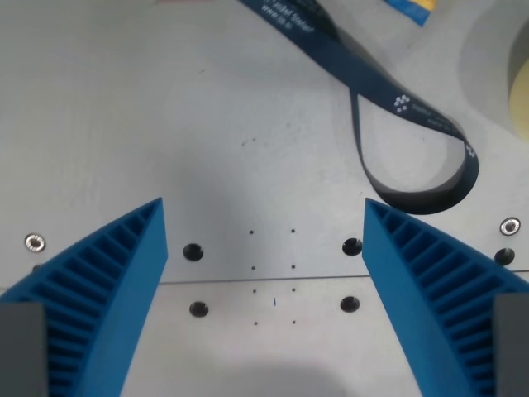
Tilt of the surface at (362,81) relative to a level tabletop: 7 deg
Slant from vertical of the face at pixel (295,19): 74 deg
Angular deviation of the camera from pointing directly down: 23 deg
